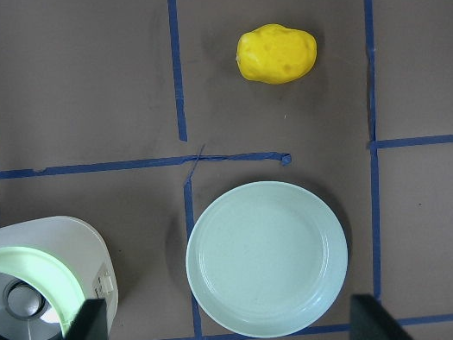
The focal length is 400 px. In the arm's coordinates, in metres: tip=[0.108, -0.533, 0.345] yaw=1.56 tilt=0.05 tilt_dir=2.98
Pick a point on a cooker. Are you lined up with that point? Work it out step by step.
Cooker: at (47, 255)
Spot straight below the gripper: (204, 194)
Error right in the picture ≈ -0.143 m
Error up in the picture ≈ -0.032 m
Picture right, in the arm's axes = (cos(yaw), sin(yaw)) = (cos(1.56), sin(1.56)) = (0.011, 1.000)
Picture up, in the arm's axes = (-sin(yaw), cos(yaw)) = (-1.000, 0.011)
Move = error right × picture right + error up × picture up = -0.143 × (0.011, 1.000) + (-0.032) × (-1.000, 0.011) = (0.030, -0.143) m
Target = tip + move = (0.108, -0.533) + (0.030, -0.143) = (0.138, -0.676) m
Length of the move = √(0.030² + (-0.143)²) = 0.146 m
Lined up (within 0.02 m)? 0.146 ≥ 0.02, so no
